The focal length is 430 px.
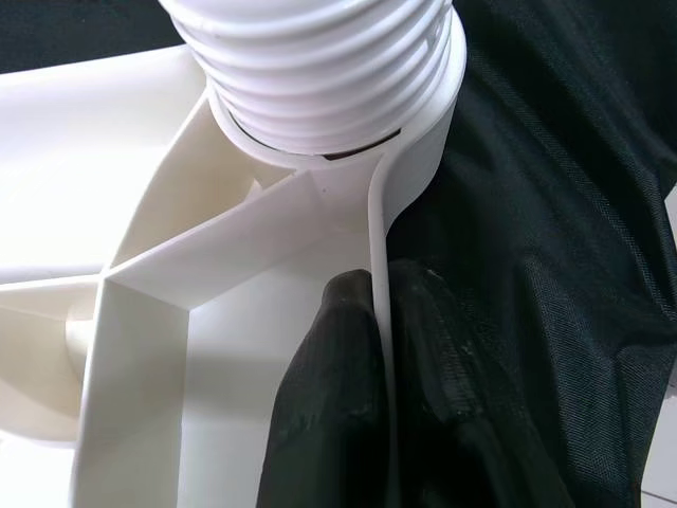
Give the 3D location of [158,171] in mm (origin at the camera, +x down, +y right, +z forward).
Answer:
(-22, -49, 116)

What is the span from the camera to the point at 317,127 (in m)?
0.083

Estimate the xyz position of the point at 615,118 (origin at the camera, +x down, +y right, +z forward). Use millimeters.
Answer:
(-38, 77, 120)

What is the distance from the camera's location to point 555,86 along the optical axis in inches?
4.77

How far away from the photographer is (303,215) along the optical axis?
4.32 inches

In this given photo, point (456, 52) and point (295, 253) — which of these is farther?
point (295, 253)

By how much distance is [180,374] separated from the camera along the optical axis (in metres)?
0.128

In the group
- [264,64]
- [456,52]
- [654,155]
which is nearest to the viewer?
[264,64]

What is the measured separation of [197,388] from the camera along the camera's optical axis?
0.420 feet

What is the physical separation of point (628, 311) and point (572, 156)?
45mm

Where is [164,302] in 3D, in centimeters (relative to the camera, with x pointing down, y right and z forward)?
(1.5, -5.2, 12.7)

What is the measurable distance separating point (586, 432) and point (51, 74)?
0.186 m

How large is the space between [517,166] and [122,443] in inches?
4.93

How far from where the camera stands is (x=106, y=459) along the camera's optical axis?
0.100m

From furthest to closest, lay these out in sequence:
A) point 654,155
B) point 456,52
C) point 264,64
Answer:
point 654,155 → point 456,52 → point 264,64

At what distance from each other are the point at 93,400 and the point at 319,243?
6.9cm

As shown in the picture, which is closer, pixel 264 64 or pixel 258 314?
pixel 264 64

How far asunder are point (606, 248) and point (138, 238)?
0.126 meters

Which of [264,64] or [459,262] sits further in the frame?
[459,262]

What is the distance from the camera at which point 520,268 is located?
0.362 feet

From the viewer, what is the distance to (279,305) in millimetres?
127

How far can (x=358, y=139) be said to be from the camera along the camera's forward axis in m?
0.088

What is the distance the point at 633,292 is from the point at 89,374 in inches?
5.39
